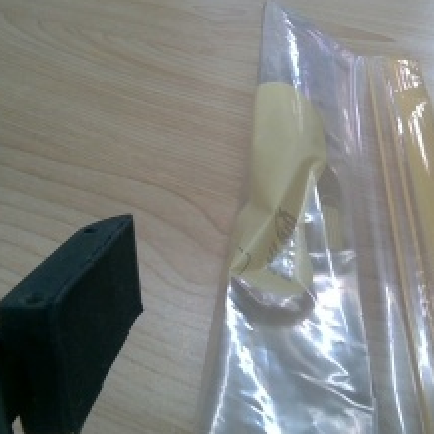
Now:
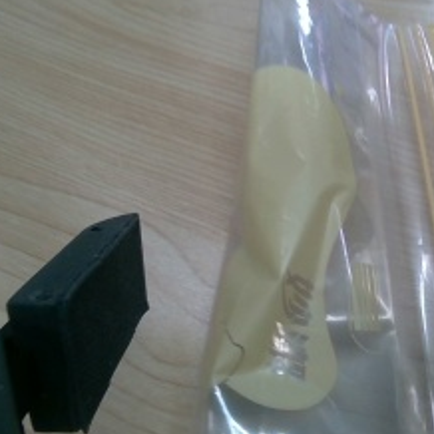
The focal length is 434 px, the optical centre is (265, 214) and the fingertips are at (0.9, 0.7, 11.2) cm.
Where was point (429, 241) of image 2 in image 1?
[383, 203]
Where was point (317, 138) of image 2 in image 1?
[300, 127]
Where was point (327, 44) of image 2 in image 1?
[310, 69]
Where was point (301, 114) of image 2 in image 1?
[288, 112]
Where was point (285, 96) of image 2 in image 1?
[277, 101]
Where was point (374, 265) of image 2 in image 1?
[340, 212]
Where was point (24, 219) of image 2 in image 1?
[90, 194]
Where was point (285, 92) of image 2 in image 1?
[277, 98]
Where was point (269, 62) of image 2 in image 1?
[267, 80]
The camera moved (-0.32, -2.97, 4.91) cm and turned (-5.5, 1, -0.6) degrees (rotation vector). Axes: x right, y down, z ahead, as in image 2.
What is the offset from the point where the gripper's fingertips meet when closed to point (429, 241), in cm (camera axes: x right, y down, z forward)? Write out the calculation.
Same point in image 1: (383, 203)
Lens distortion: small
Corrected for the turn = (383, 203) rotated by (5.5, -1, 0.6) degrees = (376, 162)
Parallax in y = 162 - 241 = -79 px
Pixels from centre = 162 - 214 = -52 px
Depth = (focal length * move down - pixels from centre * move ahead) / parallax = (434 * (-2.97) - (-52) * 4.91) / (-79) = (-1288.98 - (-255.32)) / (-79) = -1033.66 / (-79) = 13.1 cm
Right of the camera = (x - centre x) * depth / focal length = (429 - 265) * 13.1 / 434 = 5.0 cm
Down from the camera = (y - centre y) * depth / focal length = (241 - 214) * 13.1 / 434 = 0.8 cm
Offset = (right, down, depth) - fingertips = (5.0, 0.8, 13.1) - (0.9, 0.7, 11.2) = (4.1, 0.1, 1.9) cm
Between the fingers? no
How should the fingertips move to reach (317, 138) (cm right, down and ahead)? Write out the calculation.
Same point in image 1: (300, 127)
Lens distortion: small
Corrected for the turn = (300, 127) rotated by (5.5, -1, 0.6) degrees = (294, 83)
Parallax in y = 83 - 138 = -55 px
Pixels from centre = 83 - 214 = -131 px
Depth = (focal length * move down - pixels from centre * move ahead) / parallax = (434 * (-2.97) - (-131) * 4.91) / (-55) = (-1288.98 - (-643.21)) / (-55) = -645.77 / (-55) = 11.7 cm
Right of the camera = (x - centre x) * depth / focal length = (317 - 265) * 11.7 / 434 = 1.4 cm
Down from the camera = (y - centre y) * depth / focal length = (138 - 214) * 11.7 / 434 = -2.0 cm
Offset = (right, down, depth) - fingertips = (1.4, -2.0, 11.7) - (0.9, 0.7, 11.2) = (0.5, -2.7, 0.5) cm
Between the fingers? no
